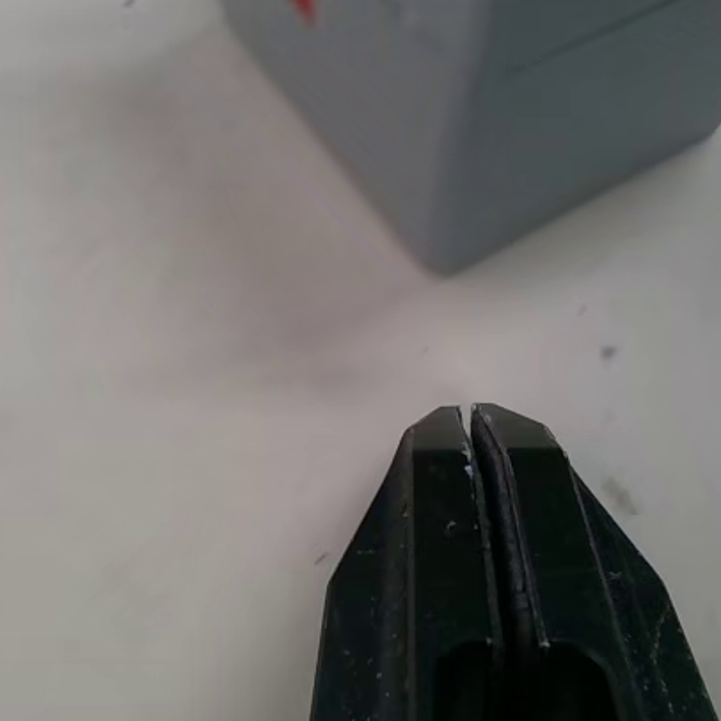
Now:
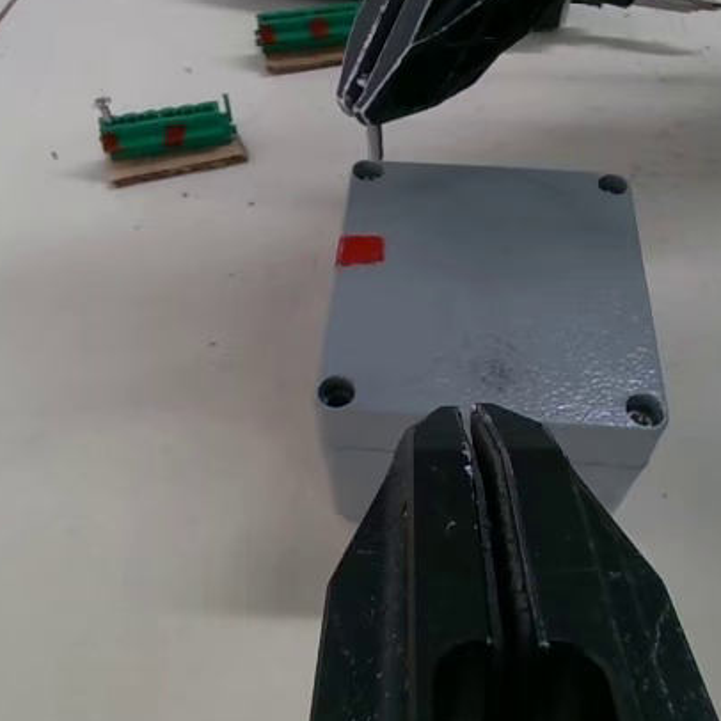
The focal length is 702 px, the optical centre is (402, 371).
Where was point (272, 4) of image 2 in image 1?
out of view
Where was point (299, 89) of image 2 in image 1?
out of view
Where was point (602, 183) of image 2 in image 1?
out of view
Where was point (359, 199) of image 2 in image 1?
out of view
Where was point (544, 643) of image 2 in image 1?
on the gripper
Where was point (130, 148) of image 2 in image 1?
out of view
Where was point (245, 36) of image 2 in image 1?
out of view
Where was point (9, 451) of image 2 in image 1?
out of view
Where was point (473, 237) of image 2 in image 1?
out of view
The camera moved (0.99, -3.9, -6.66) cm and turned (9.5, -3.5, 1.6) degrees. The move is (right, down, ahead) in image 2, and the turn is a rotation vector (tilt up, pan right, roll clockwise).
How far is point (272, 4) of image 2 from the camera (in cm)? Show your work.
Same point in image 1: out of view, so can't triangulate
Depth by eye: about 33.7 cm
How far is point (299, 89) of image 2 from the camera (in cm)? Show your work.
Same point in image 1: out of view, so can't triangulate
Depth by eye: about 29.6 cm
